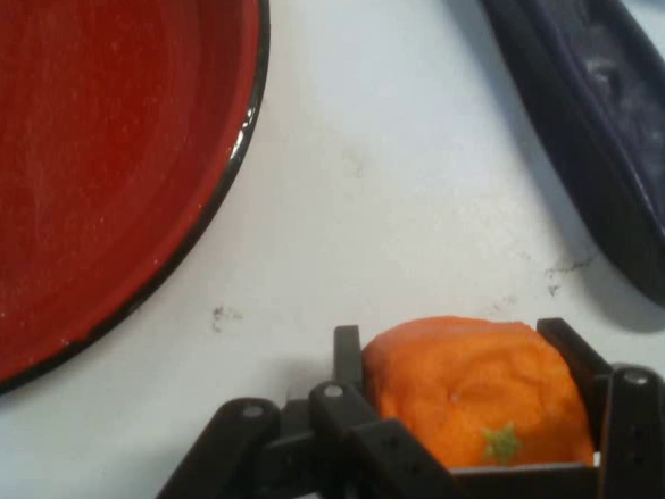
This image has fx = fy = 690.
the spot at (504, 496) distance to camera = 108 millimetres
direct distance the red plate near (75, 163)–the white table near (393, 174) = 110 millimetres
d_depth(the white table near (393, 174), the spot at (246, 38)) = 34 millimetres
the orange fruit near (472, 388) distance from lens = 147 millimetres
distance camera to the red plate near (75, 163) = 235 millimetres
nearer of the spot at (413, 279) and the spot at (459, 390) = the spot at (459, 390)
